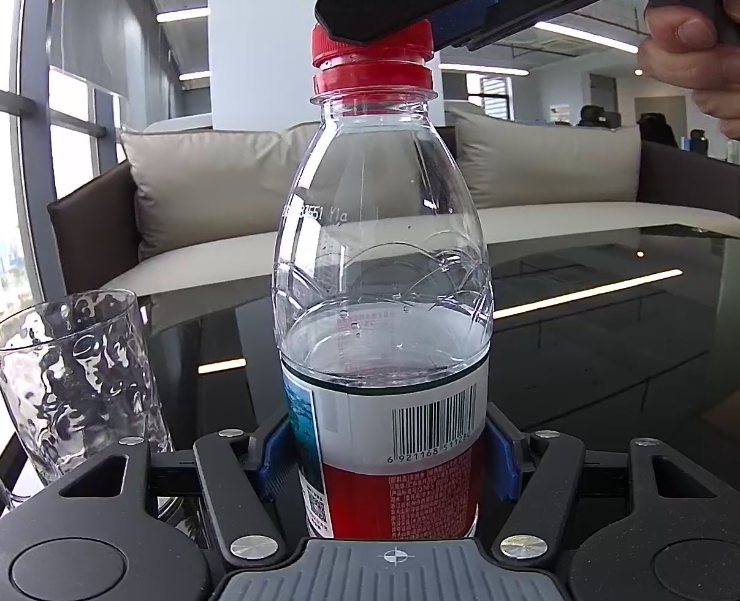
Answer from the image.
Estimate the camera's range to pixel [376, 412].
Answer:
10.5cm.
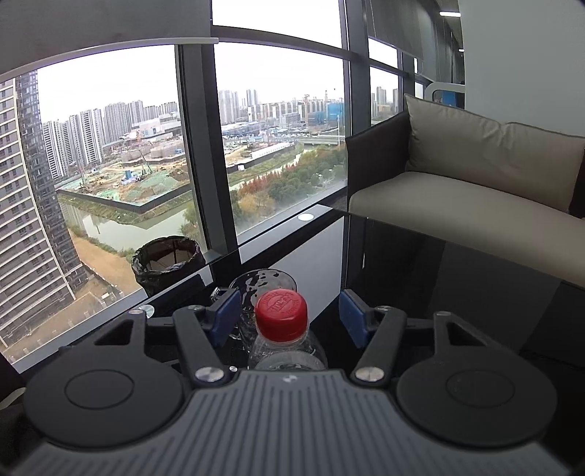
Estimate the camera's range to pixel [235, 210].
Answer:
148.3cm.
